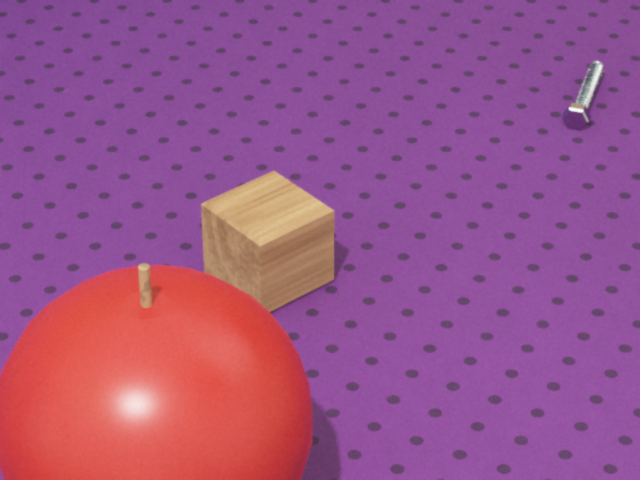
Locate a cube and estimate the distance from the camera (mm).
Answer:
[269,240], 475 mm

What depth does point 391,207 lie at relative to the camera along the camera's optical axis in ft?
1.749

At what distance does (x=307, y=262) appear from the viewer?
0.490m

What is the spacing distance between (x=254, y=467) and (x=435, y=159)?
199 mm

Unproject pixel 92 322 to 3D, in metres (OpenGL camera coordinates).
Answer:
(-0.049, -0.018, -0.381)

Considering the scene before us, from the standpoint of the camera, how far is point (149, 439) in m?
0.367

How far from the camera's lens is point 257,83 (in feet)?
1.947

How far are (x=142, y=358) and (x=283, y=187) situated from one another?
0.430 feet

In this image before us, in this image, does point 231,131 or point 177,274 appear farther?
point 231,131

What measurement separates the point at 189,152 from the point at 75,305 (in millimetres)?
176

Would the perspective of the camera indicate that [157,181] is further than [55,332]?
Yes

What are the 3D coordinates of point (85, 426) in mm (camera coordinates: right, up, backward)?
(-49, -39, -369)

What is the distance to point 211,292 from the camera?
391mm

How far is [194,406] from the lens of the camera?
370 millimetres

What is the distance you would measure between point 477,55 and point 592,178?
3.26 inches

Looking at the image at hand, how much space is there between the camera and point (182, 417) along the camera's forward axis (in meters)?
0.369

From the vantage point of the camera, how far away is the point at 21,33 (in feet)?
2.039

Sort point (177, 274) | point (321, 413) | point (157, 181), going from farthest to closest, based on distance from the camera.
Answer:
point (157, 181), point (321, 413), point (177, 274)
